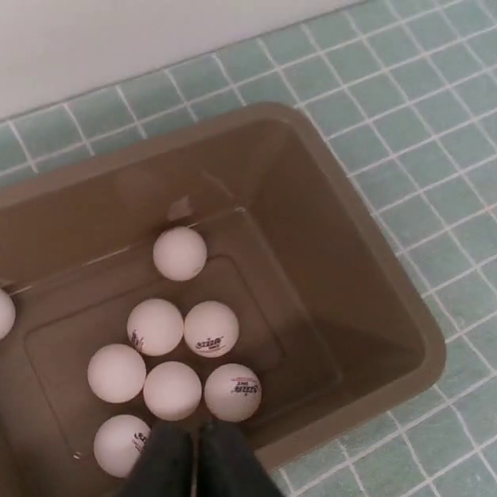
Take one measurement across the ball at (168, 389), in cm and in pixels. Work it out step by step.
Actual span ≈ 3.9 cm
Edge pixels: (144, 384), (200, 397)
Span in pixels = √((200 − 144)² + (397 − 384)²) = 57 px
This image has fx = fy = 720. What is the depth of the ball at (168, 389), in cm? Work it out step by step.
Depth = focal length × actual span ÷ span in pixels = 720 × 3.9 ÷ 57 = 49.3 cm
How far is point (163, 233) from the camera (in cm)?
56.4
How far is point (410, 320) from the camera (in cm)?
48.0
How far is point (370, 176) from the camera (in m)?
0.631
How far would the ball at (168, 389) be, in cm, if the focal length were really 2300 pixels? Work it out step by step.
Depth = focal length × actual span ÷ span in pixels = 2300 × 3.9 ÷ 57 = 157.4 cm
